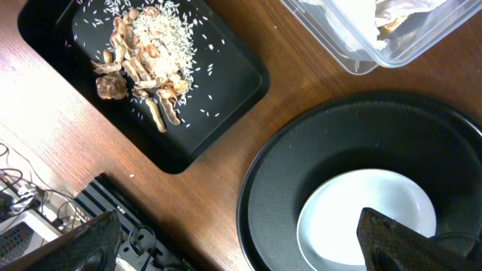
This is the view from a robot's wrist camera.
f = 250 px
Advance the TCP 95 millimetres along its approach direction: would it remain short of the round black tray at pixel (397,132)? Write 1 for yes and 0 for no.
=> 1
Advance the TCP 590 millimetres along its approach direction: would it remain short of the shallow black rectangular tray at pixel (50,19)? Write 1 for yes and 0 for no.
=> 0
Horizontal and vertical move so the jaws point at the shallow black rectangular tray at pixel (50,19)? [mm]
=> 250 to the left, then 71 up
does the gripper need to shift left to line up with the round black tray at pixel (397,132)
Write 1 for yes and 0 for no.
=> 0
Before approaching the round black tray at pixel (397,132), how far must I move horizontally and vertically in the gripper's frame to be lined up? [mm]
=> 205 to the right, then 64 down
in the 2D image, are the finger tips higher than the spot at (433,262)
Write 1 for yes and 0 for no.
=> 1
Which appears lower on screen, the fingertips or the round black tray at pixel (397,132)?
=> the fingertips
